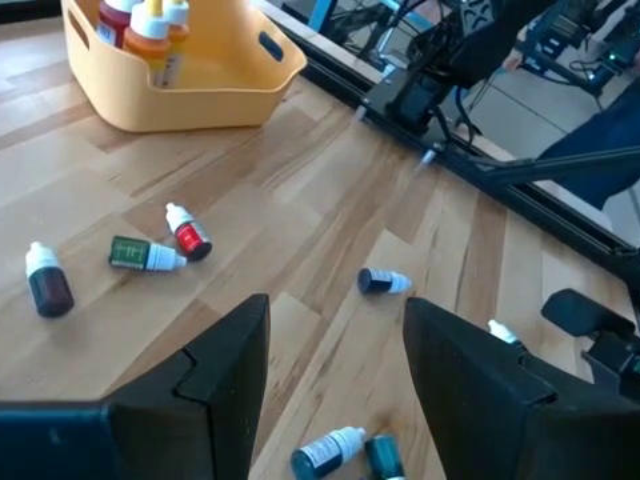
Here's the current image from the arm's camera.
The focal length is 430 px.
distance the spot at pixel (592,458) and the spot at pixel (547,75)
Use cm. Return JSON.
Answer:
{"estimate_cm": 167.3}
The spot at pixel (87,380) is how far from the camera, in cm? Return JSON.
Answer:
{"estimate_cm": 22.6}
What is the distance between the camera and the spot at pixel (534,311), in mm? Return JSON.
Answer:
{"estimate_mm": 450}
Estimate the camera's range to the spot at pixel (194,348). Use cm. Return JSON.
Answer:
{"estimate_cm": 7.3}
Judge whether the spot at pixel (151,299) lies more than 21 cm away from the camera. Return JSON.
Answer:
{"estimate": true}
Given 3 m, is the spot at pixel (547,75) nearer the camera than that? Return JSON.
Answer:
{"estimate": true}
